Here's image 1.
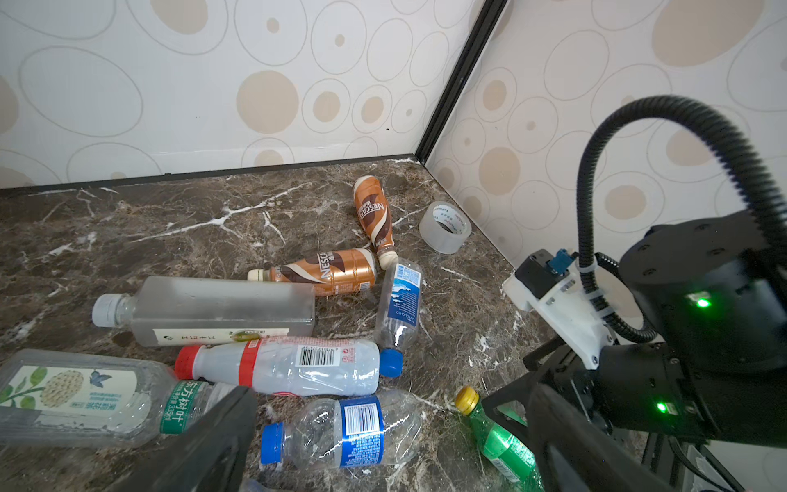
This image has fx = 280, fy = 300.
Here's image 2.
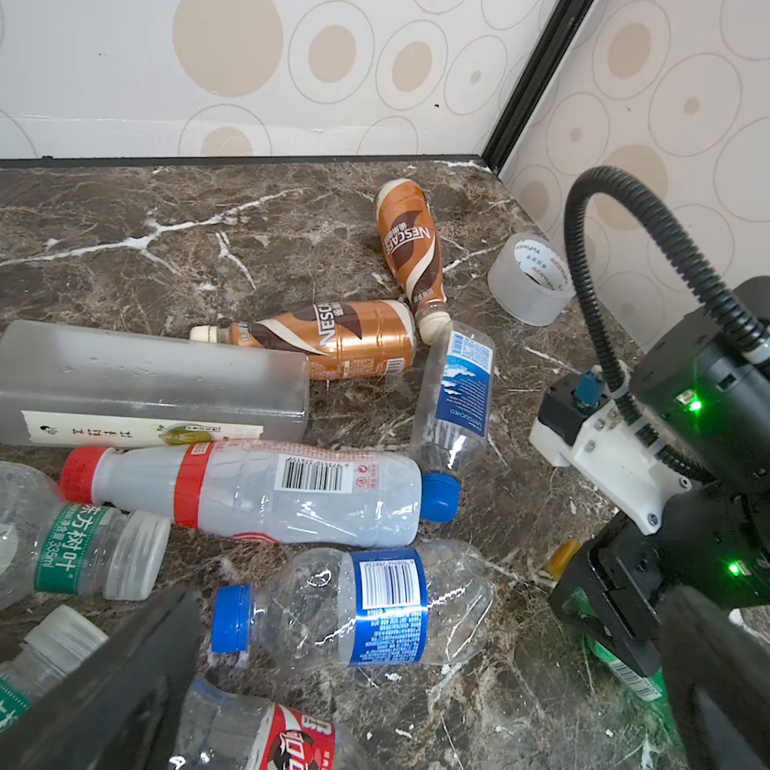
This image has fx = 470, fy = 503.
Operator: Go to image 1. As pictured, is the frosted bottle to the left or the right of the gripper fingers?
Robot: left
